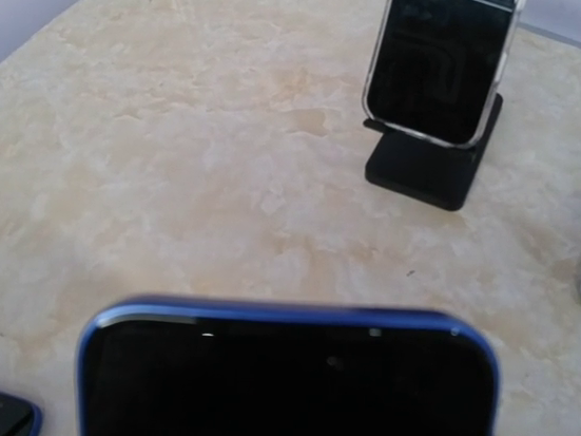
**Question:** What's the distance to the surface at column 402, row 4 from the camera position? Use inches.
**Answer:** Looking through the camera, the surface at column 402, row 4 is about 11.7 inches away.

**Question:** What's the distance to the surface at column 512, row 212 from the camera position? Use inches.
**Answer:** Looking through the camera, the surface at column 512, row 212 is about 13.4 inches away.

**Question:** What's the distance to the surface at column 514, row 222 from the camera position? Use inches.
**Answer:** Looking through the camera, the surface at column 514, row 222 is about 13.2 inches away.

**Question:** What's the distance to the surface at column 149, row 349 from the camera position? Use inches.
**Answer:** Looking through the camera, the surface at column 149, row 349 is about 3.3 inches away.

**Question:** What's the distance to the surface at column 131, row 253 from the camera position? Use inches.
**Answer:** Looking through the camera, the surface at column 131, row 253 is about 13.9 inches away.

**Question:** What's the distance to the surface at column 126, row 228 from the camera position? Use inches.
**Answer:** Looking through the camera, the surface at column 126, row 228 is about 14.3 inches away.

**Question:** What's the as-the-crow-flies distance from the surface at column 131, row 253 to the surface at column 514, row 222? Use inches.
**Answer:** The surface at column 131, row 253 and the surface at column 514, row 222 sit about 10.0 inches from each other.

